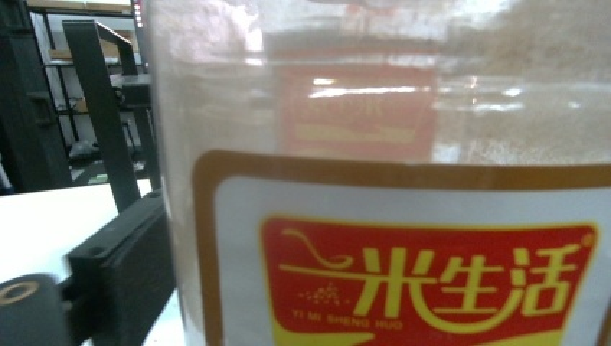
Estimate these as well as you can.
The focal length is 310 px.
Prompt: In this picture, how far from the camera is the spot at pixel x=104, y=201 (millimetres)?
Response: Approximately 383 mm.

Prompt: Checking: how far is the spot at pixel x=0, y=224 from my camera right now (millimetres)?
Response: About 330 mm.

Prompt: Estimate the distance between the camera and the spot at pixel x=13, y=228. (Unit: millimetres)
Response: Its depth is about 321 mm.

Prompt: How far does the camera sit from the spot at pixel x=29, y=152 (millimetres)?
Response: About 1804 mm.

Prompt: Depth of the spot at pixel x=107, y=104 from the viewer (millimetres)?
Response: Maybe 174 mm.

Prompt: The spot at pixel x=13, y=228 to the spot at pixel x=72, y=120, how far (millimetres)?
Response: I get 2888 mm.

